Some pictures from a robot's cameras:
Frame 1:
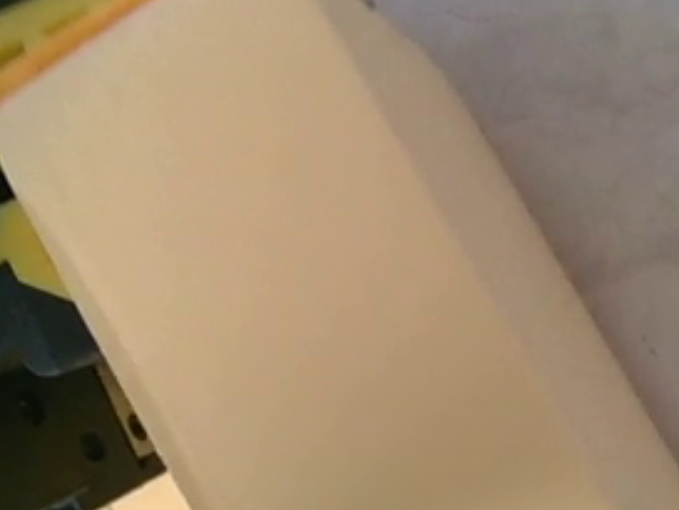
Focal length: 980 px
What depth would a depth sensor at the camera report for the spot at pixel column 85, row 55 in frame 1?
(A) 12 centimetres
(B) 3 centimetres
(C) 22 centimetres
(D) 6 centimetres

(A)

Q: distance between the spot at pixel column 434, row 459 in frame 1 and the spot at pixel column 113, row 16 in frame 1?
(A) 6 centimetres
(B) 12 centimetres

(A)

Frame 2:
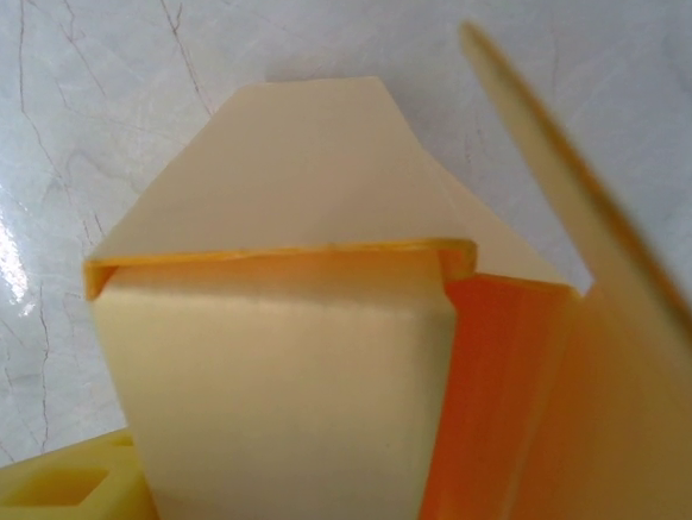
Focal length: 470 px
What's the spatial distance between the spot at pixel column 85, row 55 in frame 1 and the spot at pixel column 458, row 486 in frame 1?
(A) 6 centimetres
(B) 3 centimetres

(A)

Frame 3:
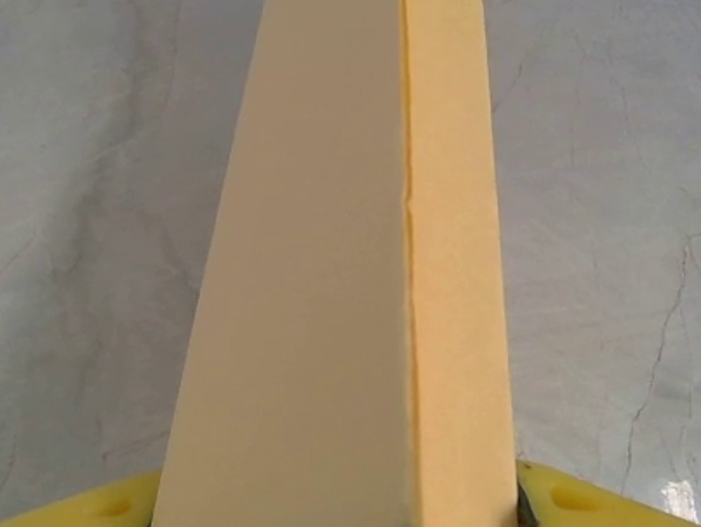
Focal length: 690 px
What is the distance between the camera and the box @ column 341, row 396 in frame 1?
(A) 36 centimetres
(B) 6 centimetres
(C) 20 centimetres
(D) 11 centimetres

(D)

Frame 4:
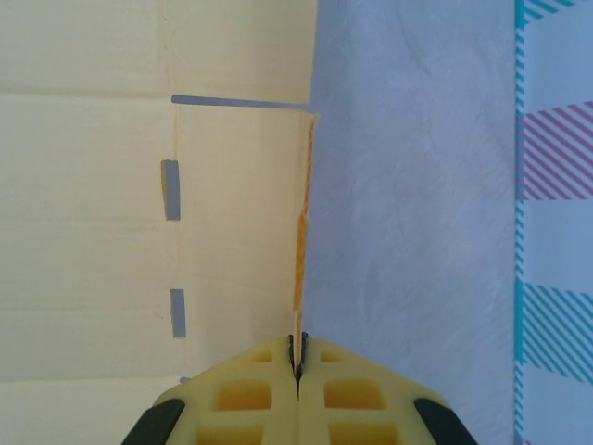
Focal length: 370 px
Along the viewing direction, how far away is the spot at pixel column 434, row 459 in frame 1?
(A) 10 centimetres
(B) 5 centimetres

(A)

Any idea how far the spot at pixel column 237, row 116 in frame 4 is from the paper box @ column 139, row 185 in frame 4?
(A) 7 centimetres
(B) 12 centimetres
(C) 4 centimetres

(A)

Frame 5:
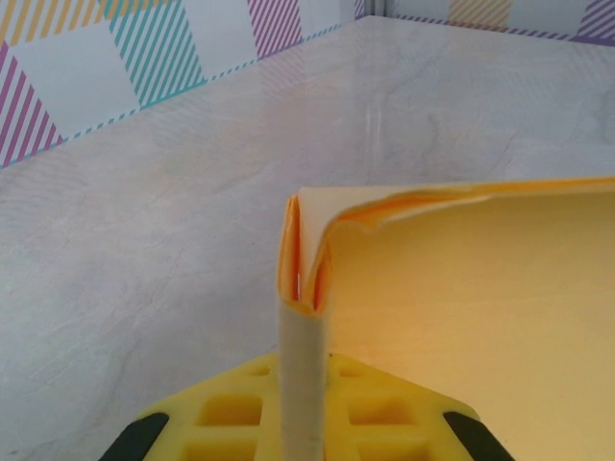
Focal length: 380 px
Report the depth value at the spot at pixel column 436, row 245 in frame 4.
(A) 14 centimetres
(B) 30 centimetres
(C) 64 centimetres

(B)

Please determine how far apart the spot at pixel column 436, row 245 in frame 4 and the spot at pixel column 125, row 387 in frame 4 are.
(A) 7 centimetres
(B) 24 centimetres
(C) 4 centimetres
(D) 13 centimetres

(B)

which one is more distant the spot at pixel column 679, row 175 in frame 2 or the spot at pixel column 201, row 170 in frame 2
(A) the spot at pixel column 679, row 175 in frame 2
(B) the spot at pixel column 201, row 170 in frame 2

(A)

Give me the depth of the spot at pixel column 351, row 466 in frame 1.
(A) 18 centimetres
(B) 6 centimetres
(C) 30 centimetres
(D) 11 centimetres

(D)

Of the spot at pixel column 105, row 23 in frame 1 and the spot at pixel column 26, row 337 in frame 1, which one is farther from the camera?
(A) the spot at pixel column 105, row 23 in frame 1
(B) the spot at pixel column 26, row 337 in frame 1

(B)

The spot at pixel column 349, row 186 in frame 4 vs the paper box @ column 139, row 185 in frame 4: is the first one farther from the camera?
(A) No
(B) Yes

(B)

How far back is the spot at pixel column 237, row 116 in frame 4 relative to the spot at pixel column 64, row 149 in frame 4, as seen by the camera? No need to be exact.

4 centimetres.

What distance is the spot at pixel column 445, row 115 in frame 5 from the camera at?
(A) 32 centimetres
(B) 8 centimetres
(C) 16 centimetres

(A)

